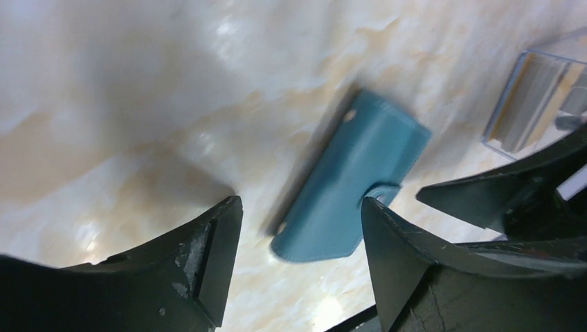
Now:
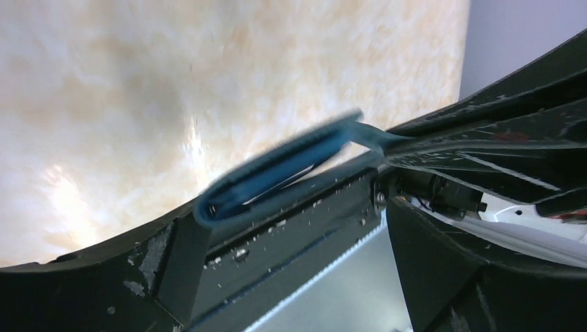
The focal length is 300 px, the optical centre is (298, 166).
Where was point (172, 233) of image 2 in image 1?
on the gripper
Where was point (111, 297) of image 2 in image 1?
on the gripper
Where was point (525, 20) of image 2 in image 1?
out of view
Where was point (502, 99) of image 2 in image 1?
moved
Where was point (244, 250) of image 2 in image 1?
out of view
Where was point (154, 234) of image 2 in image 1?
on the gripper
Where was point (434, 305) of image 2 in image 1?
on the gripper
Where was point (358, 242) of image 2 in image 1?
out of view
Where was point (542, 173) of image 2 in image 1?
moved
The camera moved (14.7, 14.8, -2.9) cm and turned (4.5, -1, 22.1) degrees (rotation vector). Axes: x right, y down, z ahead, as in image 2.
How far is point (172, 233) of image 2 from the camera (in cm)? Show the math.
Same point in image 1: it moves with the camera, so can't triangulate
Depth ≈ 10.1 cm
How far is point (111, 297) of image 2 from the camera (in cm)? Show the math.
Same point in image 1: it moves with the camera, so can't triangulate
Depth ≈ 6.9 cm
